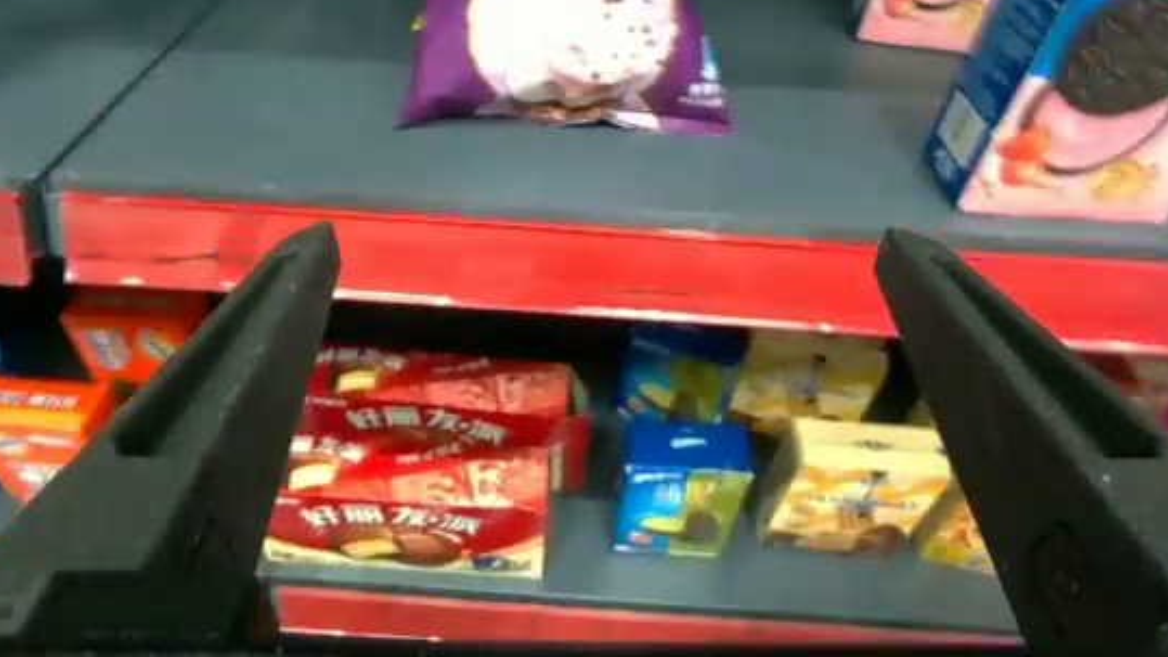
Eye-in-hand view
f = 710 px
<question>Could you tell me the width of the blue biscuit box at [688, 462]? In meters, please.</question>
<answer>0.099</answer>
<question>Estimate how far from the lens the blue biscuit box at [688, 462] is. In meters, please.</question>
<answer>0.555</answer>
